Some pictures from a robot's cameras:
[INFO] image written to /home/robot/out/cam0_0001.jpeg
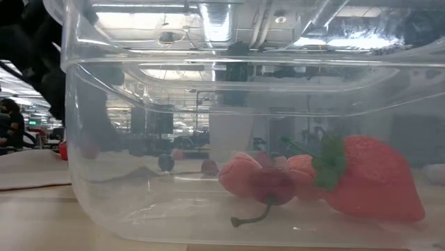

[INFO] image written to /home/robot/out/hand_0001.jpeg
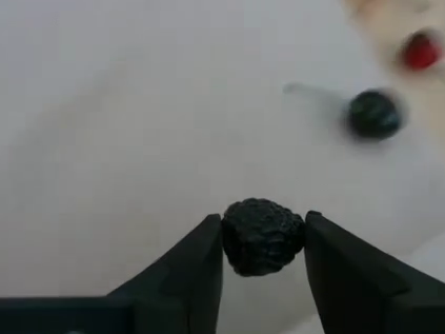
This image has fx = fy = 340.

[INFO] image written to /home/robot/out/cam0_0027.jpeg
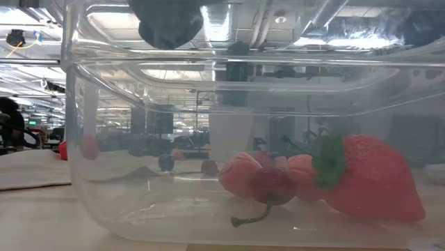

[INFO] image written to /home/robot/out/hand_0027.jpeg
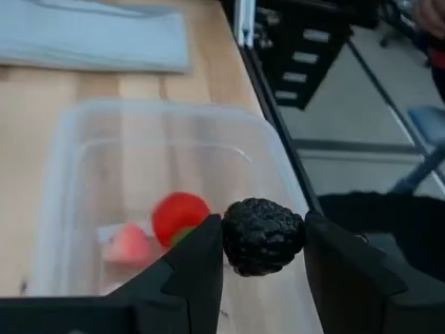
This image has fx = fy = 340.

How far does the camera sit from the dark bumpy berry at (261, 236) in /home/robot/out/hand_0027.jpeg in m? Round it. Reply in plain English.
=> Roughly 0.10 m from the viewpoint.
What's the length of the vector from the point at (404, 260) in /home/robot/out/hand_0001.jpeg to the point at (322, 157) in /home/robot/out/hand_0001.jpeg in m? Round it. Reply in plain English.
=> About 0.06 m, straight-line.
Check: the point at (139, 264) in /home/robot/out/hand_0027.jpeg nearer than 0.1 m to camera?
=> no
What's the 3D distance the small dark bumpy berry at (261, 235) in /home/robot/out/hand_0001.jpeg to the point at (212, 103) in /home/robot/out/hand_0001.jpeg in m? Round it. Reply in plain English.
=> Somewhere around 0.08 m.
